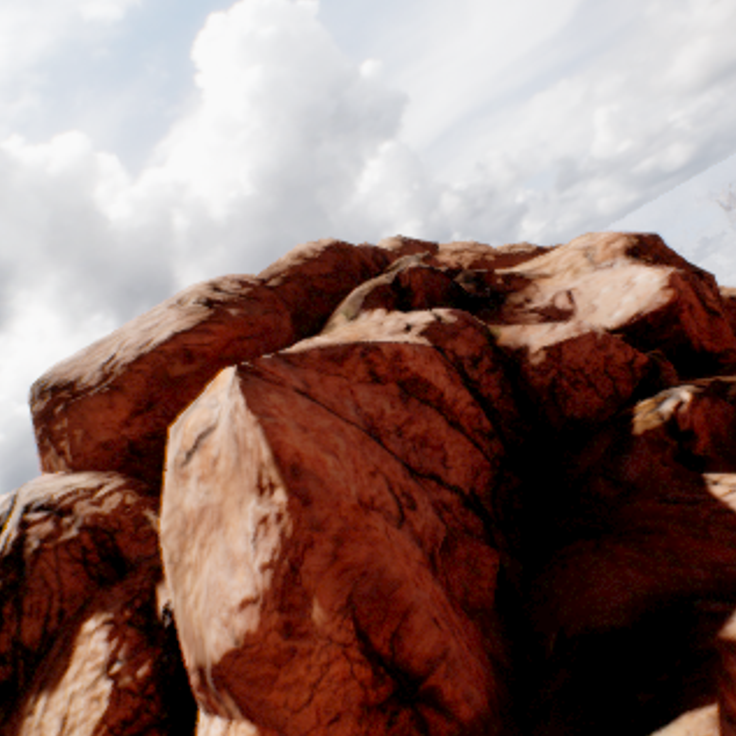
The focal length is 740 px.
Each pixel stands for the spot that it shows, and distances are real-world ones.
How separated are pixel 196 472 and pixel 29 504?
1180 cm

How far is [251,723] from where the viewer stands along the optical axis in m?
19.6

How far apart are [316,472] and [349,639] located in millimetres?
4311

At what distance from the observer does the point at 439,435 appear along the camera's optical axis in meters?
26.8

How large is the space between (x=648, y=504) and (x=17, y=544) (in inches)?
928

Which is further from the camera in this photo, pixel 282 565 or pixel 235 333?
pixel 235 333

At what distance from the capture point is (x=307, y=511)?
18646mm

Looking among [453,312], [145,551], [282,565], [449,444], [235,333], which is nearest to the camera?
[282,565]

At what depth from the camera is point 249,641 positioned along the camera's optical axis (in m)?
18.9

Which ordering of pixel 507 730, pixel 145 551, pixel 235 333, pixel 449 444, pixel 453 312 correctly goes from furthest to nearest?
pixel 235 333 > pixel 453 312 > pixel 145 551 > pixel 449 444 > pixel 507 730

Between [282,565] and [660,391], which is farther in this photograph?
[660,391]

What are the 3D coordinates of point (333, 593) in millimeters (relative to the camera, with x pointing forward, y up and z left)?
(17782, -5363, 767)

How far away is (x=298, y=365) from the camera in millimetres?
24541

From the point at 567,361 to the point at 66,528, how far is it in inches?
817

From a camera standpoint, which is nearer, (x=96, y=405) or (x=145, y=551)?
(x=145, y=551)

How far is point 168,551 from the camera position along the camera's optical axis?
24.2 m

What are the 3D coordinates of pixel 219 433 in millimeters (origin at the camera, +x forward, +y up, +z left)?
(22101, -1922, 4241)

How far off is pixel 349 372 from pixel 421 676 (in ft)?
38.4

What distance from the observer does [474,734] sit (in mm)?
16247

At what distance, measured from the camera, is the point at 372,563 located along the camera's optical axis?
1862 cm

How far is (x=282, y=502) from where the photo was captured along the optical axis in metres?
18.7

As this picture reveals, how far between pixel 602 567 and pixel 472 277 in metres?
21.2

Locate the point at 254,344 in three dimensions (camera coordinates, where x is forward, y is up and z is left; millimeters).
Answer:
(36329, 1066, 5339)
